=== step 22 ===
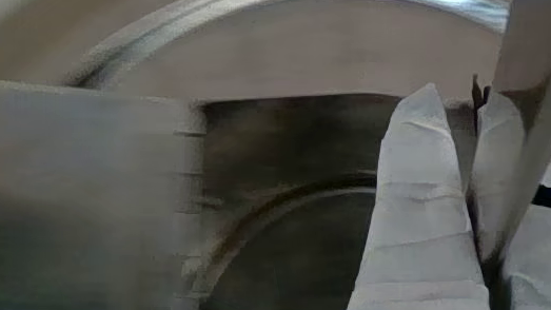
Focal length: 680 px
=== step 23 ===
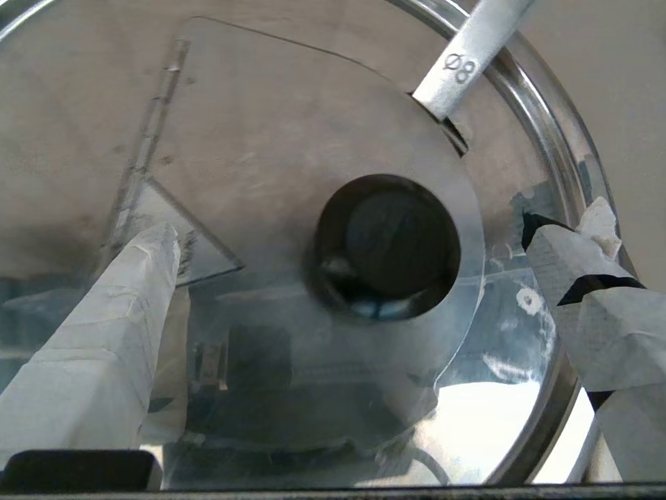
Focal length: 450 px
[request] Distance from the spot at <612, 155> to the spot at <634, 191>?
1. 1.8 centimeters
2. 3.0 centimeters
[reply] 1
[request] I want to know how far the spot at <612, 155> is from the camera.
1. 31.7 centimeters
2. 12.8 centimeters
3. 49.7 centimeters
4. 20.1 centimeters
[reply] 4
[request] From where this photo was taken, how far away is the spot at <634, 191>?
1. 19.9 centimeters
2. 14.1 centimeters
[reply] 1
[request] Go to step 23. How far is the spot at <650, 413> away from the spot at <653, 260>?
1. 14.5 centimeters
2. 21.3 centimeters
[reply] 1
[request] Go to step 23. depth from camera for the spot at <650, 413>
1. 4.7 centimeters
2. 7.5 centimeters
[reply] 2
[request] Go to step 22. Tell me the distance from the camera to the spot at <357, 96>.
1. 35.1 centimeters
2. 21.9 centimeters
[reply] 2
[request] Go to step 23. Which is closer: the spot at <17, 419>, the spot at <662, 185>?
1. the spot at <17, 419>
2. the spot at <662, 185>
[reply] 1
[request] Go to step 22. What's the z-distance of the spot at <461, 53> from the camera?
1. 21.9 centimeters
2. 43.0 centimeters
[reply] 1
